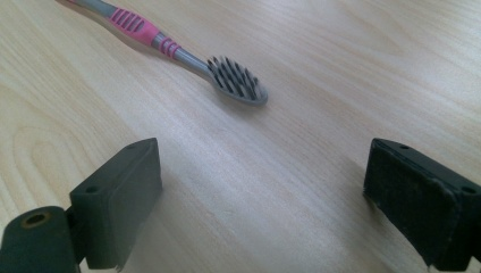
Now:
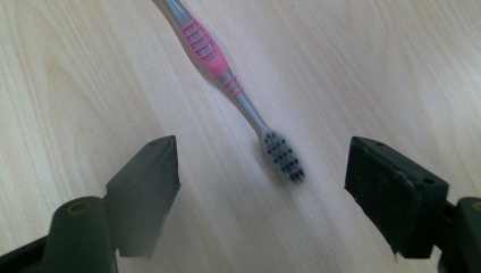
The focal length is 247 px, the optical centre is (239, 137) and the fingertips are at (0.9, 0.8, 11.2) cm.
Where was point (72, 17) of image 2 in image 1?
[9, 45]
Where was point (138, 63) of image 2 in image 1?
[78, 60]
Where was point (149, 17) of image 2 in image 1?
[84, 27]
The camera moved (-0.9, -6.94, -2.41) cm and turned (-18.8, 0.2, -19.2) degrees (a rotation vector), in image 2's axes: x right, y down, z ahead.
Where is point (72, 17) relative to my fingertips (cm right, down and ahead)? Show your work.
Same point in image 1: (9, 45)
Lens distortion: small
Without the rotation = (9, 45) rotated by (18.8, -0.2, 19.2) degrees = (13, -165)
Parallax in y = -165 - 17 = -182 px
Pixels from centre = -165 - 137 = -302 px
Depth = (focal length · move down - pixels from centre · move ahead) / parallax = (247 · (-6.94) - (-302) · (-2.41)) / (-182) = (-1714.18 - 727.82) / (-182) = -2442 / (-182) = 13.4 cm
Right of the camera = (x - centre x) · depth / focal length = (72 - 239) · 13.4 / 247 = -9.1 cm
Down from the camera = (y - centre y) · depth / focal length = (17 - 137) · 13.4 / 247 = -6.5 cm
Offset = (right, down, depth) - fingertips = (-9.1, -6.5, 13.4) - (0.9, 0.8, 11.2) = (-10.0, -7.3, 2.2) cm
Would the fingertips close on that exact spot? no
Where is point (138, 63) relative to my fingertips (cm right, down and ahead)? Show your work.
Same point in image 1: (78, 60)
Lens distortion: small
Without the rotation = (78, 60) rotated by (18.8, -0.2, 19.2) degrees = (98, -108)
Parallax in y = -108 - 63 = -171 px
Pixels from centre = -108 - 137 = -245 px
Depth = (focal length · move down - pixels from centre · move ahead) / parallax = (247 · (-6.94) - (-245) · (-2.41)) / (-171) = (-1714.18 - 590.45) / (-171) = -2304.63 / (-171) = 13.5 cm
Right of the camera = (x - centre x) · depth / focal length = (138 - 239) · 13.5 / 247 = -5.5 cm
Down from the camera = (y - centre y) · depth / focal length = (63 - 137) · 13.5 / 247 = -4.0 cm
Offset = (right, down, depth) - fingertips = (-5.5, -4.0, 13.5) - (0.9, 0.8, 11.2) = (-6.4, -4.8, 2.3) cm
Would the fingertips close on that exact spot? no
